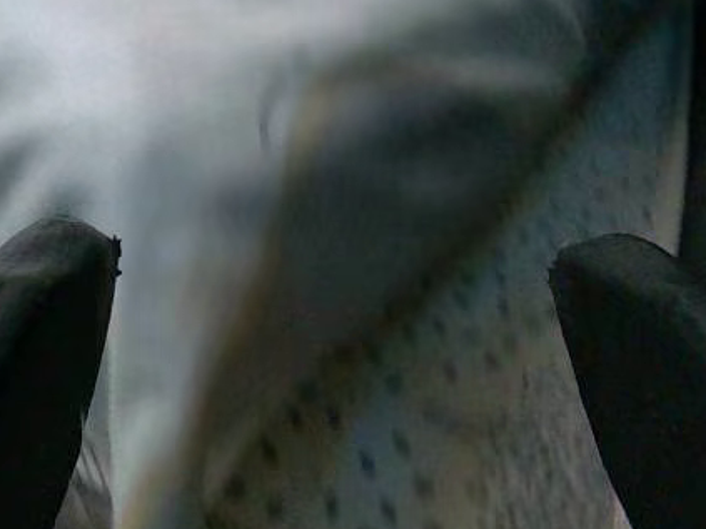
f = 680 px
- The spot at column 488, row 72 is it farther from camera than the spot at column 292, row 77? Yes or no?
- yes
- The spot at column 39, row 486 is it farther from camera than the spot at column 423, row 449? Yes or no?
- no
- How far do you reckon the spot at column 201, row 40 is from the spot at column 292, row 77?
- The spot at column 201, row 40 and the spot at column 292, row 77 are 25 mm apart.
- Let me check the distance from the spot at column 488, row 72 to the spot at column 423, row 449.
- The vector from the spot at column 488, row 72 to the spot at column 423, row 449 has a length of 147 mm.
